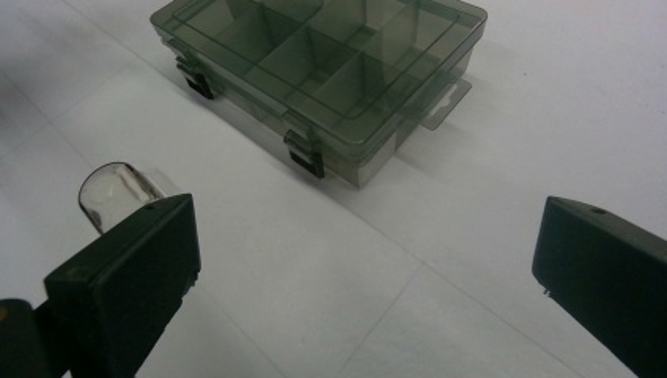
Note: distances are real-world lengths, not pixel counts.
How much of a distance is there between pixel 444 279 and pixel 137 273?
0.524 ft

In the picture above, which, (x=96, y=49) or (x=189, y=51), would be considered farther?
(x=96, y=49)

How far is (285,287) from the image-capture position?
195 mm

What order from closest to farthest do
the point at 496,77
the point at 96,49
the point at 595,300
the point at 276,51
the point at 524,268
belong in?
the point at 595,300 → the point at 524,268 → the point at 276,51 → the point at 496,77 → the point at 96,49

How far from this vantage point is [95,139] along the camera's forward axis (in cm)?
26.8

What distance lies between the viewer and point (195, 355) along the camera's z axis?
184 mm

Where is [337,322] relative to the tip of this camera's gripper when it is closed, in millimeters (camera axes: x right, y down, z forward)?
(-6, 65, 71)

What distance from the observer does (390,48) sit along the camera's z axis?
24.3cm

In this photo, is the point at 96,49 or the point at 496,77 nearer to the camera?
the point at 496,77

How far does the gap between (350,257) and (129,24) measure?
0.322m

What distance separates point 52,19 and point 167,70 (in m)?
0.173

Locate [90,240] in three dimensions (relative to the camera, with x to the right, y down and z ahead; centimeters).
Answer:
(-16.2, 3.4, 22.6)

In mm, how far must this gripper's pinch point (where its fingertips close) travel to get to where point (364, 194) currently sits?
104

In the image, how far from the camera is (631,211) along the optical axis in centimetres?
19.1

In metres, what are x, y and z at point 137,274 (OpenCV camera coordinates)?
(-0.037, 0.016, 0.065)

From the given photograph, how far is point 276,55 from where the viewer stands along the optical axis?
0.746 feet

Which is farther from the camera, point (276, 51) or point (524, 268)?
point (276, 51)

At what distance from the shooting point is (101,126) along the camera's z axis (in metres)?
0.273

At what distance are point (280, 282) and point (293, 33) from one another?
0.162 metres

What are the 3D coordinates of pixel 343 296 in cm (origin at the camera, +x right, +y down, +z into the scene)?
(0.6, 6.0, 18.9)

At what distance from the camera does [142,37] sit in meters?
0.323

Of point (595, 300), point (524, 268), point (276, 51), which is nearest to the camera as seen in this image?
point (595, 300)

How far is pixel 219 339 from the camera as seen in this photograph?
186 mm

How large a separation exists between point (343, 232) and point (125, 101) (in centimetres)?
22.0

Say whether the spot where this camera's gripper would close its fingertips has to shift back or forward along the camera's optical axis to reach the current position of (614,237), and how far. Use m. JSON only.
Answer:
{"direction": "back", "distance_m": 0.043}

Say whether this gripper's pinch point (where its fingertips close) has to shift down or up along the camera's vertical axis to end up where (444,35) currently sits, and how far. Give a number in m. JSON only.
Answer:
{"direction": "up", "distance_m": 0.100}

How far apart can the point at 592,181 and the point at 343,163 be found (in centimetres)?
14.9
